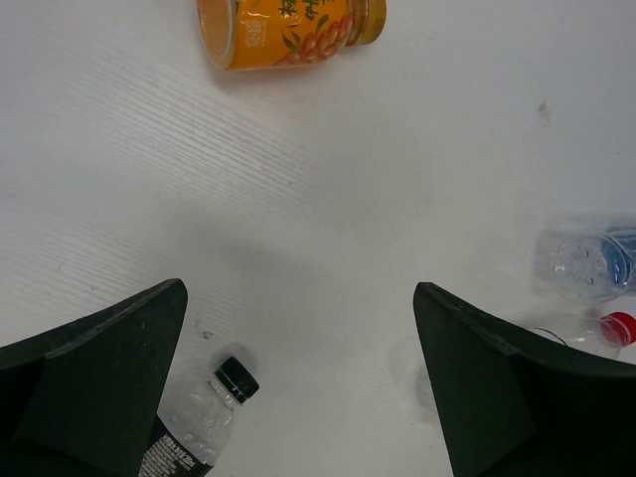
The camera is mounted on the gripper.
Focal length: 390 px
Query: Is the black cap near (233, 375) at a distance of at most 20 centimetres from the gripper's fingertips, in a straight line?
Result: Yep.
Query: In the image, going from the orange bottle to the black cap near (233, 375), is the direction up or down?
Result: Down.
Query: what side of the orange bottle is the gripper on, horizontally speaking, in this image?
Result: Right.
